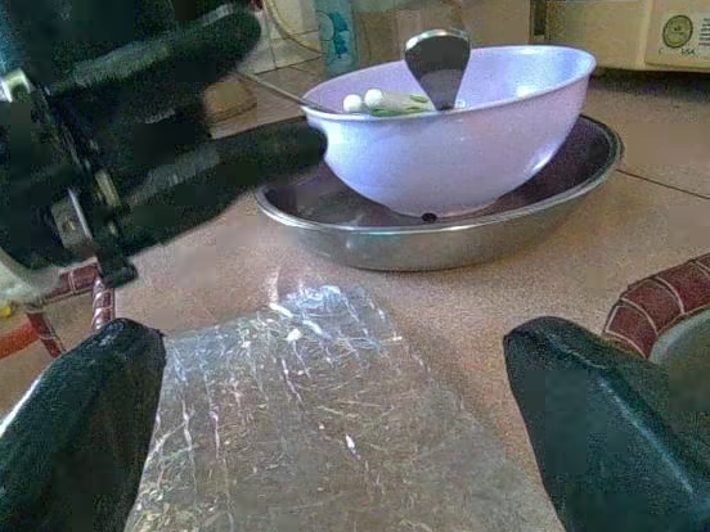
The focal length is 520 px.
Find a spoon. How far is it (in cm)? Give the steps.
Position in the image: (436, 54)
Edge pixels: (425, 92), (444, 29)
Size in the image = √((444 − 425)² + (92 − 29)²) = 66 px
Real size ≈ 2.4 cm
Depth = focal length × real size ÷ size in the image = 520 × 2.4 ÷ 66 = 18.9 cm
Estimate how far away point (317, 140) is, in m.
0.174
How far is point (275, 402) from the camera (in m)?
0.188
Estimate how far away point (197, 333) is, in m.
0.238
